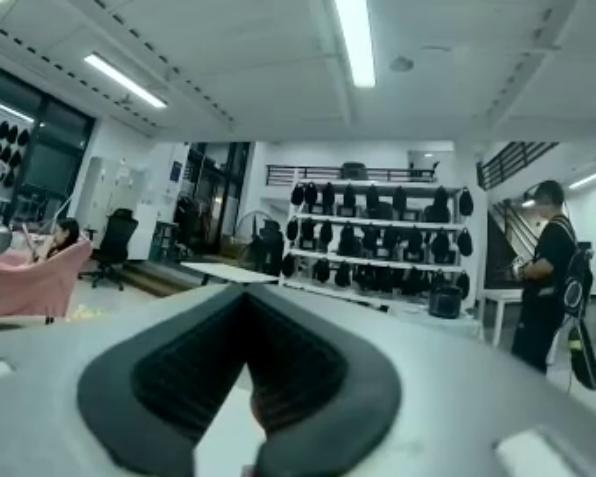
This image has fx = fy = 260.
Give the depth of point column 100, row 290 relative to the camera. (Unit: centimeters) 291.8
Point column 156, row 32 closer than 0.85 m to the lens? No
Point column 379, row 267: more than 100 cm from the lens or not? Yes
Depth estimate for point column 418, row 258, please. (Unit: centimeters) 287.1
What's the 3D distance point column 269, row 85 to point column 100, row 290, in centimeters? 337.4
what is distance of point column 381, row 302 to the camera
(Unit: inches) 108.5
